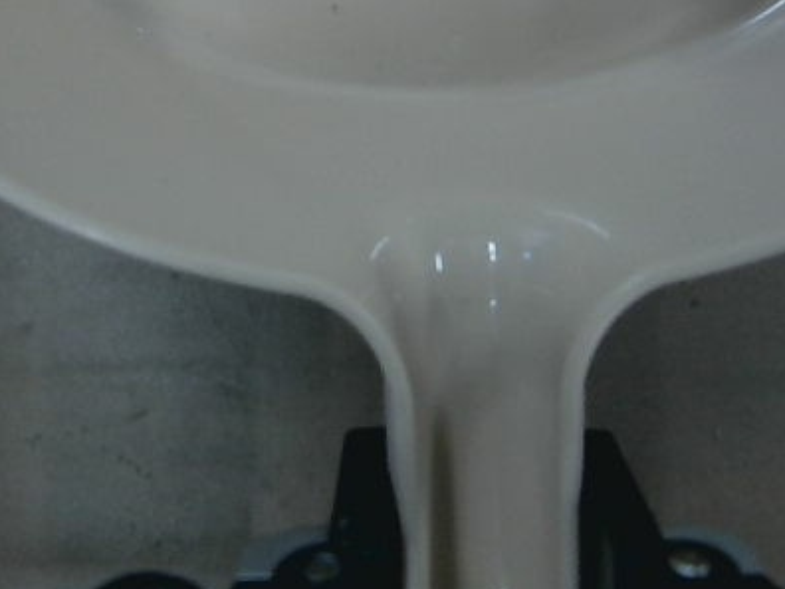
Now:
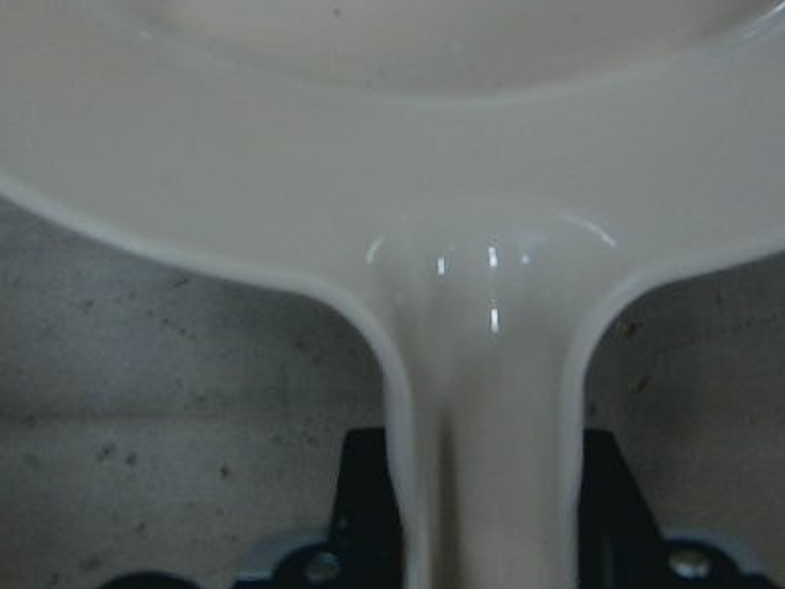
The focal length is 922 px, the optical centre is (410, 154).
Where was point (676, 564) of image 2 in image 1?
on the gripper
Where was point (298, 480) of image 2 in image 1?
out of view
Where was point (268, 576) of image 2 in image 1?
on the gripper
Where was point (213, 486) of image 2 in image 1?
out of view
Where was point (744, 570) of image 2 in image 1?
on the gripper
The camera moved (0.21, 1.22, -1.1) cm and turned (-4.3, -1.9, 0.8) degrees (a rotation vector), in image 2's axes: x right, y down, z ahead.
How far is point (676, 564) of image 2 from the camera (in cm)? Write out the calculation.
In image 1: it moves with the camera, so can't triangulate
Depth ≈ 11.1 cm
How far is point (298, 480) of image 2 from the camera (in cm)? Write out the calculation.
In image 1: out of view, so can't triangulate
Depth ≈ 22.3 cm
